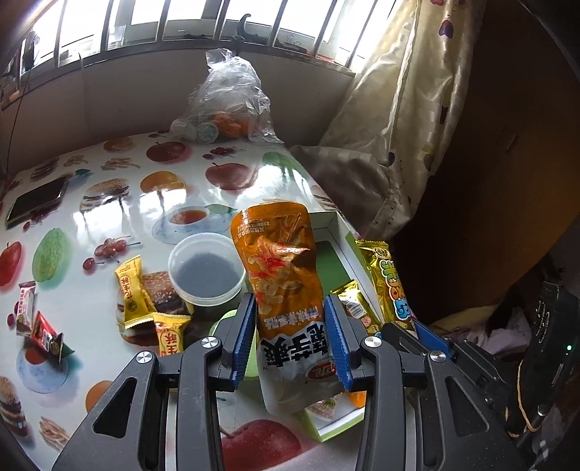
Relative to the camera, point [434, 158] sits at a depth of 0.513 metres.
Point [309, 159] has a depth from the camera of 0.636 metres.
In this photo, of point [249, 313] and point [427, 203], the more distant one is point [427, 203].
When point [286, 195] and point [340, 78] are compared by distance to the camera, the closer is point [286, 195].
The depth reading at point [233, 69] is 0.308 metres.
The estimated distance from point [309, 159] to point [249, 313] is 0.611 metres.
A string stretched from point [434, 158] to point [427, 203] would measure 0.306 metres.
